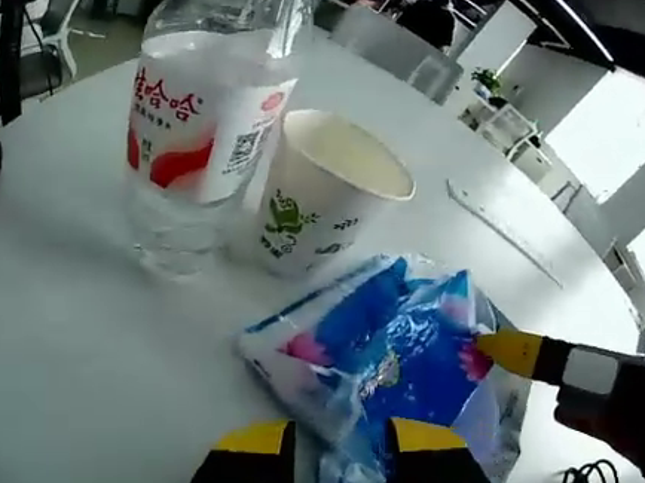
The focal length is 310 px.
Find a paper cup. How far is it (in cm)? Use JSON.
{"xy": [336, 176], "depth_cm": 12.3}
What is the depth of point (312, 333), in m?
0.152
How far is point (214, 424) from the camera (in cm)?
12.2
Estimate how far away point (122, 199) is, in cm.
15.6
